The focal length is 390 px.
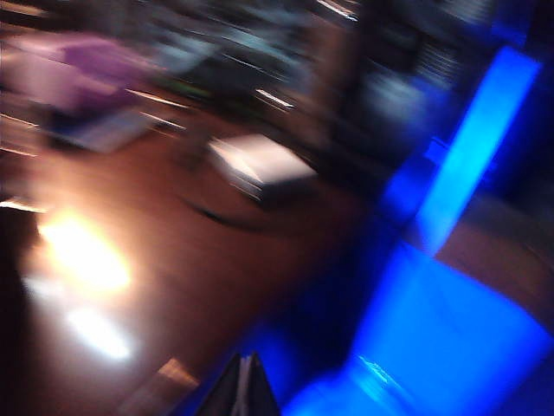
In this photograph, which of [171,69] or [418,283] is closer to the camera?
[418,283]

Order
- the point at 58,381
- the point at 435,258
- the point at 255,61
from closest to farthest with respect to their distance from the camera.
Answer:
the point at 58,381, the point at 435,258, the point at 255,61

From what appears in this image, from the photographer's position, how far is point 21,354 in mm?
252

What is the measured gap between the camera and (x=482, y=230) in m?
0.392

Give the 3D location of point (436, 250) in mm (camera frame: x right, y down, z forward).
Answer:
(139, 39, 354)

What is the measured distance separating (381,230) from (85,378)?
313 mm

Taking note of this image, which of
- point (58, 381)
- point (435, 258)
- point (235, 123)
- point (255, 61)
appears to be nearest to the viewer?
point (58, 381)

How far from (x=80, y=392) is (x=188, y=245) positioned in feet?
0.484

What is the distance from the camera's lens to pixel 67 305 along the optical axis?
0.288 metres

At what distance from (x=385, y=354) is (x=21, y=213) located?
38.4 cm

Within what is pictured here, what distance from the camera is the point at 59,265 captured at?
1.046 feet

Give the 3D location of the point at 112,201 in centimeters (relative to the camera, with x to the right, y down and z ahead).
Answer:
(-17.1, -0.5, 39.9)

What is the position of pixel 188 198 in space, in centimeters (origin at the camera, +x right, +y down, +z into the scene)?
(-10.0, -0.9, 41.9)

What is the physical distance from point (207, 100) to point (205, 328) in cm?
44.0

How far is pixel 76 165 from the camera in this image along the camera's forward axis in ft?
1.455

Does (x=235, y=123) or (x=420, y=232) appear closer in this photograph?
(x=420, y=232)

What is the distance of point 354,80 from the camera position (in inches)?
18.45

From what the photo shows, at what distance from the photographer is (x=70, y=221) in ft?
1.199

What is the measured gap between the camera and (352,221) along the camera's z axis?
42.8cm

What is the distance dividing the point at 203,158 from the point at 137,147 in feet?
0.277

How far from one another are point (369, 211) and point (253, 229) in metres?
0.141

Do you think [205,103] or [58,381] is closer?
[58,381]

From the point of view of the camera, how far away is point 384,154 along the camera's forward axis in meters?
0.576
